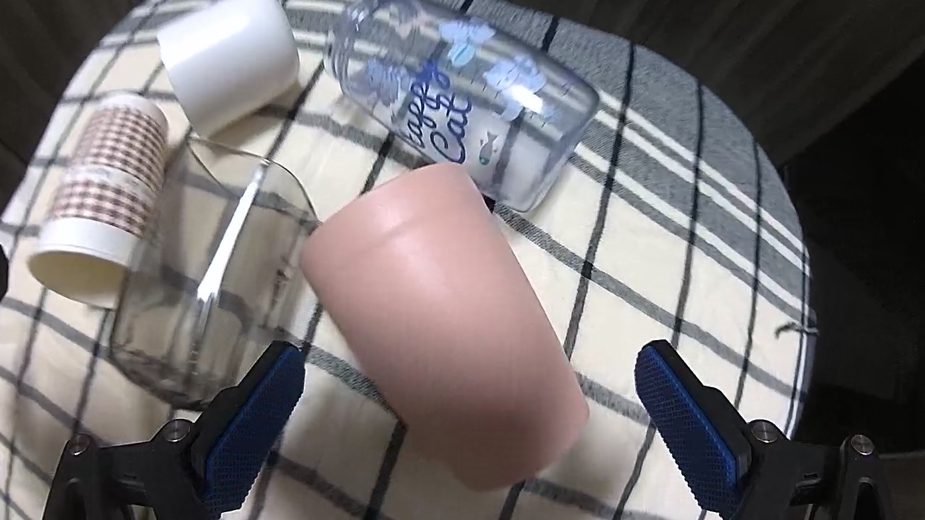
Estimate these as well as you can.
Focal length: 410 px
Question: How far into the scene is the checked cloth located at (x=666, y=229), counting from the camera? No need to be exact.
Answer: 22 cm

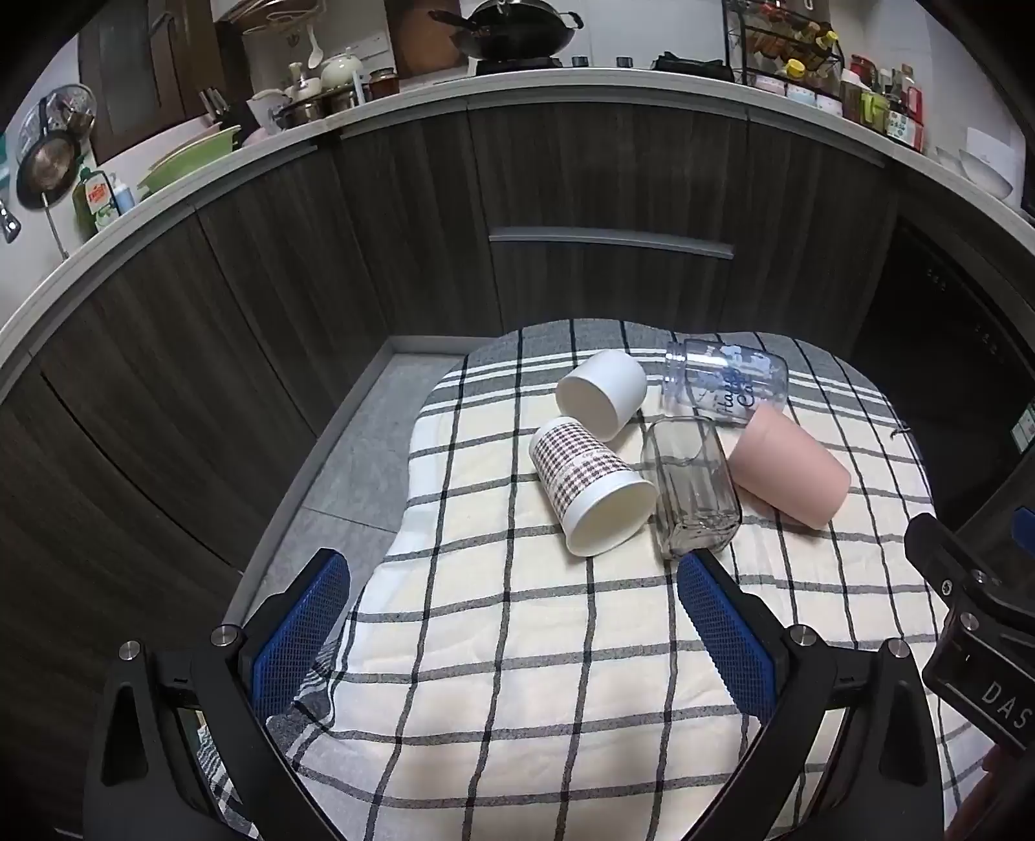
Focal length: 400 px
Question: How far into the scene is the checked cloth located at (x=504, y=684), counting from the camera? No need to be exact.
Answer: 23 cm

